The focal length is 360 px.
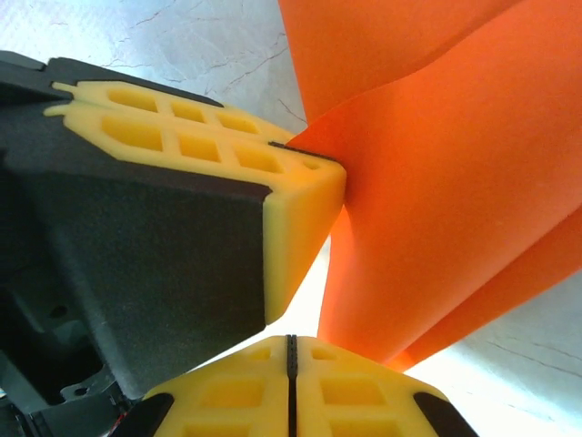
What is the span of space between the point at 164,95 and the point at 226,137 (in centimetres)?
2.3

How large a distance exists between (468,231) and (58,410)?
36.9 cm

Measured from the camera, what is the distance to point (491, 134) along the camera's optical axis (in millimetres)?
65

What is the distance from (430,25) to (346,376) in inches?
2.80

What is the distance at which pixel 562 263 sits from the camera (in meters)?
0.068

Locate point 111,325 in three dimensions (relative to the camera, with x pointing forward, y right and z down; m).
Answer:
(0.061, -0.030, 0.018)

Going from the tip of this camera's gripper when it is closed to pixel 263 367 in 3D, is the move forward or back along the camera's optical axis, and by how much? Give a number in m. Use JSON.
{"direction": "back", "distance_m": 0.021}

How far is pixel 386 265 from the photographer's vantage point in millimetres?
86

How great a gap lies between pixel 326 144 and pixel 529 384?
0.075 meters

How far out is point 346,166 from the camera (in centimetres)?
9.2

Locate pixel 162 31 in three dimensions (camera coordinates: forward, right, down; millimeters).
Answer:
(129, -45, -69)

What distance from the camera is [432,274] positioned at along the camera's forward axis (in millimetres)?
80

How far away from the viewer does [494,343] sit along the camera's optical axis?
8.5 cm

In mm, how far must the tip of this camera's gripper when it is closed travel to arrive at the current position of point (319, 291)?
31

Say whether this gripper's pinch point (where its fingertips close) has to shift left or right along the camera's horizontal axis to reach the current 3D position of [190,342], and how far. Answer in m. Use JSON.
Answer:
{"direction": "left", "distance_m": 0.021}

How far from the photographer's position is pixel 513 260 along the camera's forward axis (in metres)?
0.073

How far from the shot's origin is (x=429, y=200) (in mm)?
76

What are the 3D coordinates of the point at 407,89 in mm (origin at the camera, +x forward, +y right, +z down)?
(75, 26, -27)

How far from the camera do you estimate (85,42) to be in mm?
171

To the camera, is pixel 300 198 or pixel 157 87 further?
pixel 157 87

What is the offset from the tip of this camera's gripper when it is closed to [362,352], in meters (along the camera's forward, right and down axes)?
(0.006, 0.020, 0.002)

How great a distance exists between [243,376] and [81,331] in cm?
3.5

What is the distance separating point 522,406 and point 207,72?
0.131 meters

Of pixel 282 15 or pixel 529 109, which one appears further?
pixel 282 15
